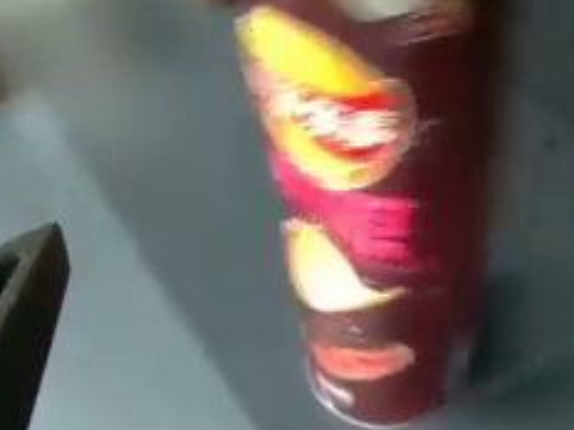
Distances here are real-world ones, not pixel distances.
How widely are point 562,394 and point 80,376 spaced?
209mm

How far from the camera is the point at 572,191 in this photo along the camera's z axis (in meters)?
0.347

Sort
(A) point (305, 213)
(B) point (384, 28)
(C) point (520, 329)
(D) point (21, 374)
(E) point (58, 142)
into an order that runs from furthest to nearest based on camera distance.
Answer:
(E) point (58, 142)
(C) point (520, 329)
(A) point (305, 213)
(B) point (384, 28)
(D) point (21, 374)

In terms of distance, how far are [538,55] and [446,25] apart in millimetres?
164

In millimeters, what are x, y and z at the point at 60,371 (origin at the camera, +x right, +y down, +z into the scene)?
(-101, 70, 360)

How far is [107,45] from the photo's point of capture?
527 mm

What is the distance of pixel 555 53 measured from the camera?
320mm

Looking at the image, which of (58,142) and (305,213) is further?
(58,142)

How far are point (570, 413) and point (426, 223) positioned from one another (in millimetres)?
152

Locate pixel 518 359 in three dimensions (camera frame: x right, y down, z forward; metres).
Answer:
(0.100, 0.064, 0.347)

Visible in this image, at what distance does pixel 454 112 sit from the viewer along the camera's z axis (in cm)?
19.9

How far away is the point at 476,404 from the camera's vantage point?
33.6 centimetres

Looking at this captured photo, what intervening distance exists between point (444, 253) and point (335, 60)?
0.258ft

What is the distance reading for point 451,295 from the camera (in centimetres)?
25.6

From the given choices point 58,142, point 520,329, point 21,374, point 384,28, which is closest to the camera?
point 21,374

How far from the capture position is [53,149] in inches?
18.29

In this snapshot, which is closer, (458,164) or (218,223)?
(458,164)

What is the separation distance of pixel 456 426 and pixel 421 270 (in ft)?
0.384

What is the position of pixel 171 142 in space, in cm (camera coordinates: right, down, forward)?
(-6.4, -3.9, 45.8)

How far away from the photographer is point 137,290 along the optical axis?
38.7 cm

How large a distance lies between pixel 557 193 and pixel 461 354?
10.1 centimetres

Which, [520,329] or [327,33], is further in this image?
[520,329]

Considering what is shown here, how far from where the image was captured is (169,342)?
365mm
